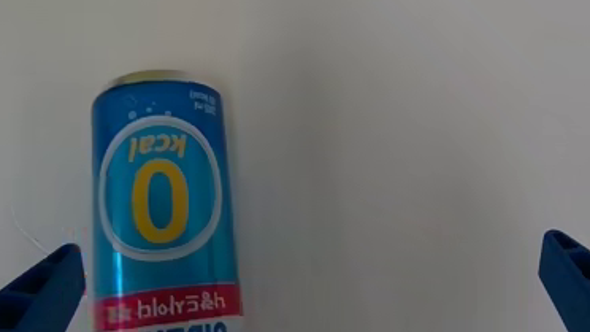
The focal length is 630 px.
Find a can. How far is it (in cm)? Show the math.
Pixel: (168, 323)
Edges: (94, 274), (237, 266)
Apparent size = sqrt((237 - 94)^2 + (274 - 266)^2) = 143 px
Actual size: about 5.0 cm
Depth = focal length * actual size / apparent size = 630 * 5.0 / 143 = 22.0 cm
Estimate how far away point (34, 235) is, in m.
0.27
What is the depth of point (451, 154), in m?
0.28
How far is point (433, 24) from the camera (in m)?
0.30
